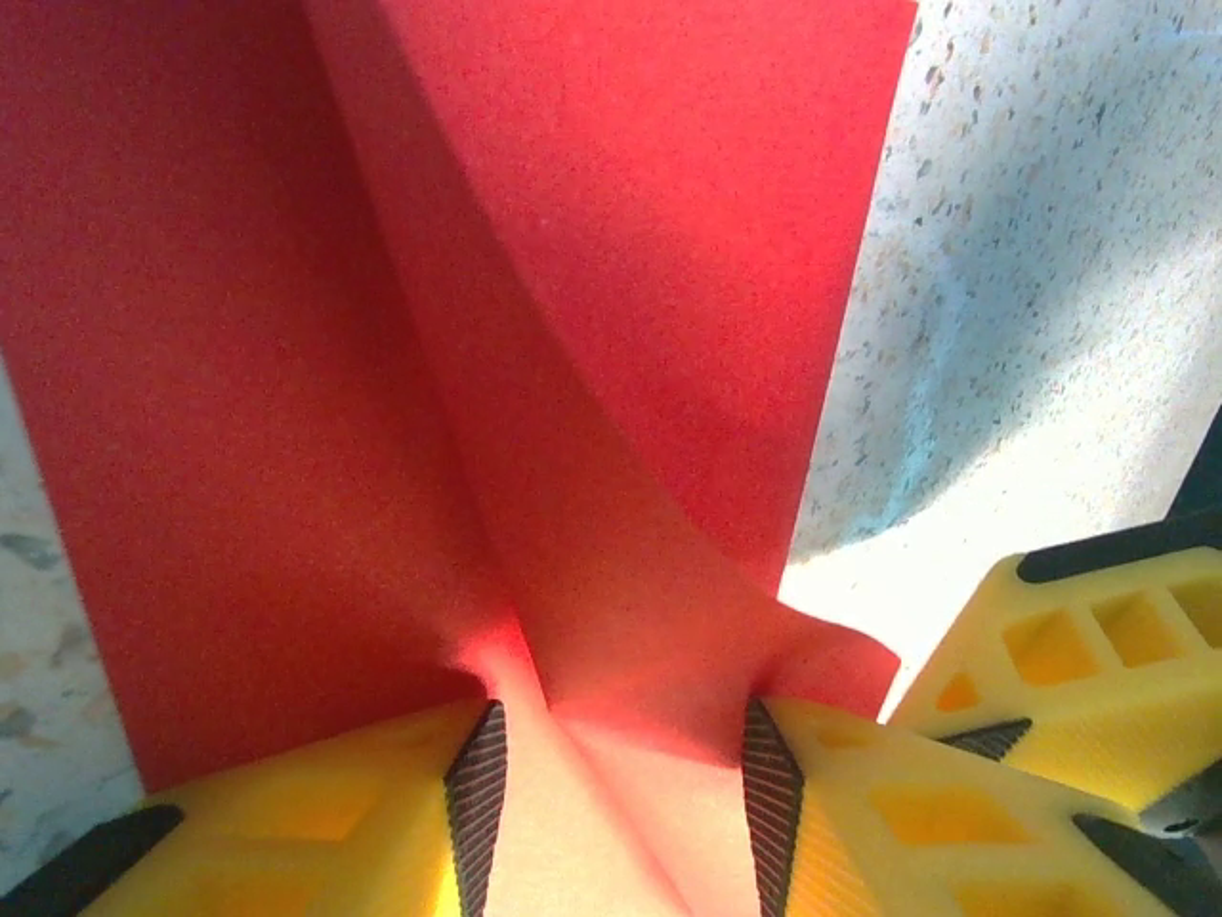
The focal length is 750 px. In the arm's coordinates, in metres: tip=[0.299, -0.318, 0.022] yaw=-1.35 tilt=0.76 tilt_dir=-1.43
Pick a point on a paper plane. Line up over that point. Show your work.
Paper plane: at (575, 365)
Spot straight below the gripper: (608, 719)
Error right in the picture ≈ 0.003 m
Error up in the picture ≈ 0.045 m
Picture right, in the arm's axes = (cos(yaw), sin(yaw)) = (cos(-1.35), sin(-1.35)) = (0.219, -0.976)
Picture up, in the arm's axes = (-sin(yaw), cos(yaw)) = (0.976, 0.219)
Move = error right × picture right + error up × picture up = 0.003 × (0.219, -0.976) + 0.045 × (0.976, 0.219) = (0.045, 0.007) m
Goal = tip + move = (0.299, -0.318) + (0.045, 0.007) = (0.344, -0.311) m
Length of the move = √(0.045² + 0.007²) = 0.046 m
Lined up already (within 0.02 m)? 0.046 ≥ 0.02, so no
